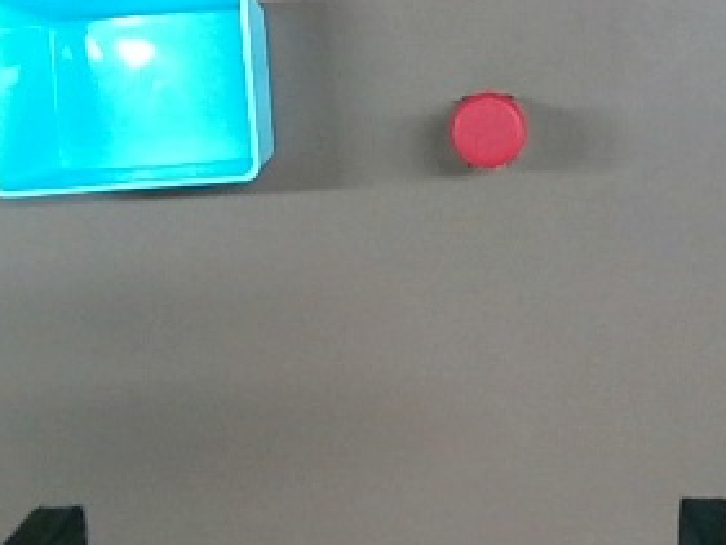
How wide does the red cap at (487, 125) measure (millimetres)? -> 38 millimetres
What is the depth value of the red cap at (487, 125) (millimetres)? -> 511 millimetres
